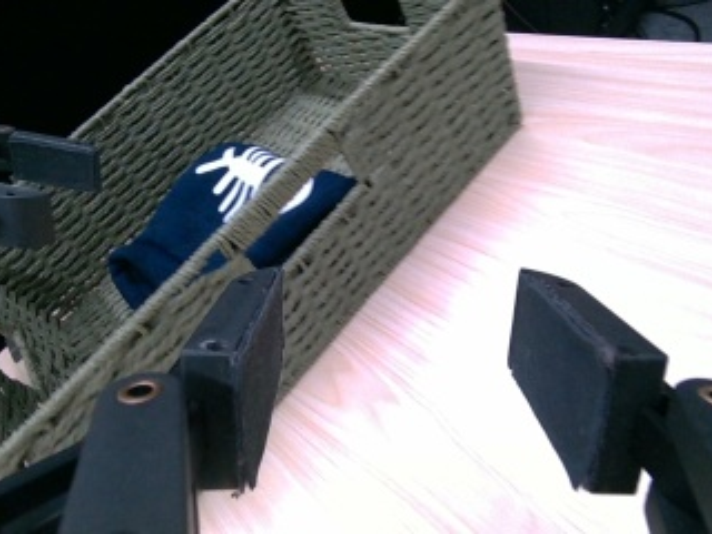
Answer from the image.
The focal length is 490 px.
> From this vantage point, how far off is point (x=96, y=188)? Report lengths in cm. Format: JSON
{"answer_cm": 24.8}
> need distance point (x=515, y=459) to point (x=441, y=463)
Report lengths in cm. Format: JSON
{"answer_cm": 3.7}
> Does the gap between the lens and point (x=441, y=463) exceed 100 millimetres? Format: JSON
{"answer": true}
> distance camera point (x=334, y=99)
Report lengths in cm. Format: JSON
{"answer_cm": 50.1}
